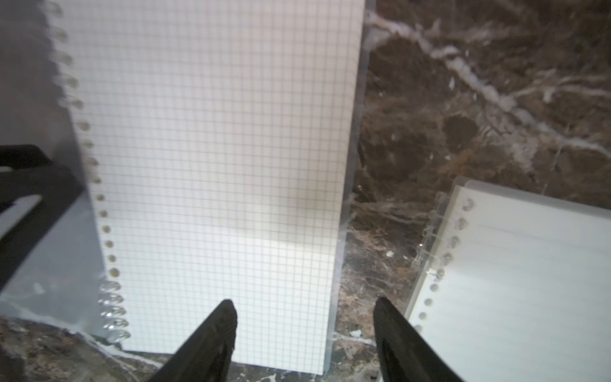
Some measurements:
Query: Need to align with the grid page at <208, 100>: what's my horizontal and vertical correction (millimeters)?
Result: left 52 millimetres, up 77 millimetres
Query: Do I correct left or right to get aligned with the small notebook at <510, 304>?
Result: right
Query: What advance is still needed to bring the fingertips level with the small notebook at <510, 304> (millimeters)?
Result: 17 millimetres
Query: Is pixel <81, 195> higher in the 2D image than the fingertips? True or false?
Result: true
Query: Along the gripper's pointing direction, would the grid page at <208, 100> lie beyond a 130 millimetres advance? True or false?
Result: false
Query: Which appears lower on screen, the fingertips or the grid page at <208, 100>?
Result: the fingertips
